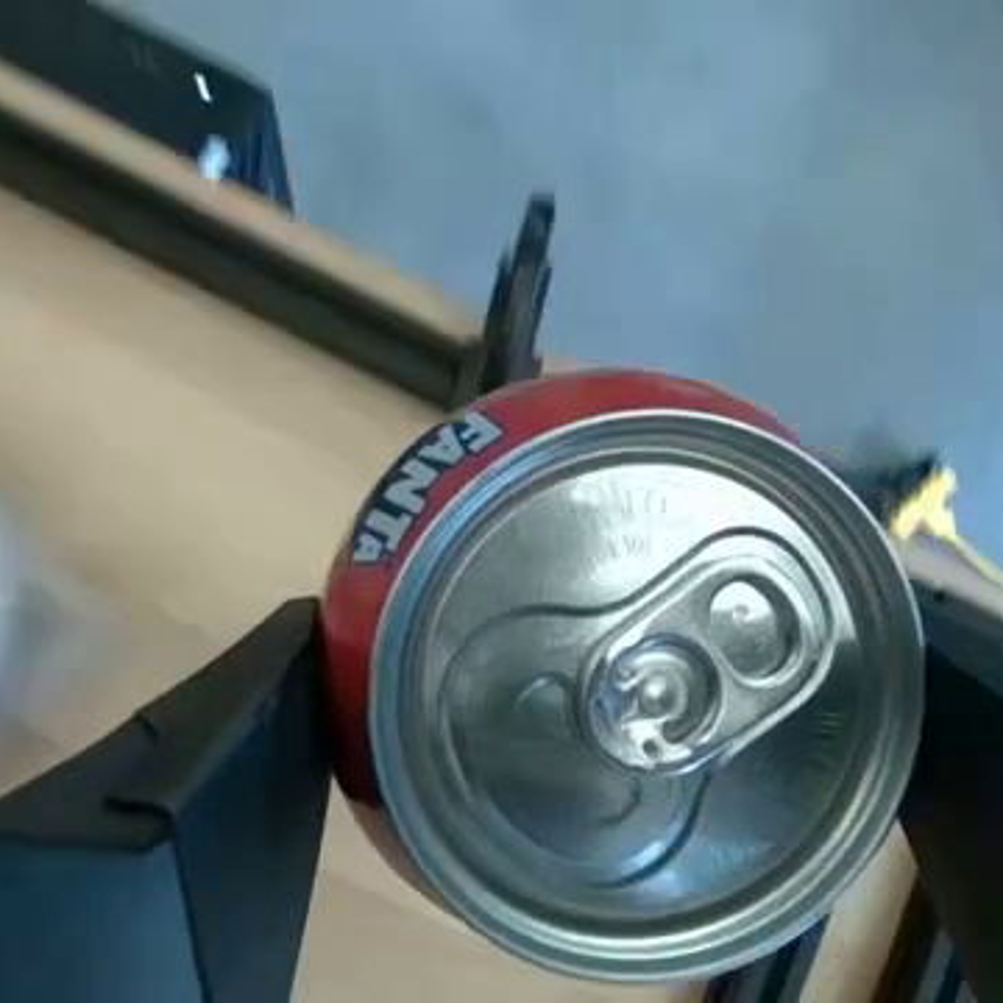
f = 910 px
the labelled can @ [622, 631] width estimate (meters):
0.06
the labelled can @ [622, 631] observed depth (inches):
3
